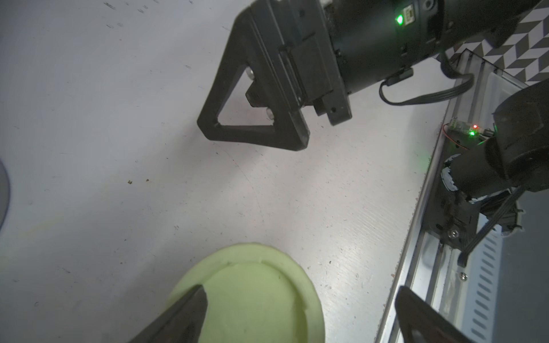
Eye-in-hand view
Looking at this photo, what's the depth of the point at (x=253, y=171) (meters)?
Around 0.246 m.
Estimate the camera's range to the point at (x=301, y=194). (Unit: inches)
Maybe 9.7 in.
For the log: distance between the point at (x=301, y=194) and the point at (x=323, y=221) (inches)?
I'd say 1.6 in.
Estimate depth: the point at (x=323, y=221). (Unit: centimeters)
24.1 cm.
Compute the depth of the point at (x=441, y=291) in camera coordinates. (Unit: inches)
Around 9.2 in.
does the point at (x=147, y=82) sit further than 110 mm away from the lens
Yes.
